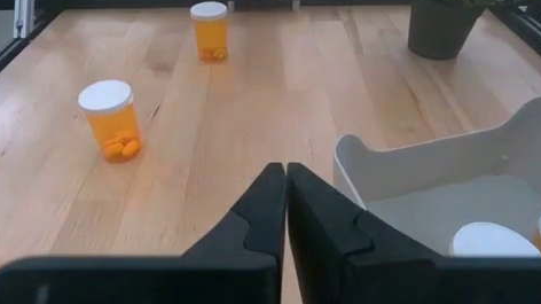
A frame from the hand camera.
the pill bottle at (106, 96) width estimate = 0.040 meters
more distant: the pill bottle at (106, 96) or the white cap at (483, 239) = the pill bottle
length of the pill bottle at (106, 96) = 0.076 meters
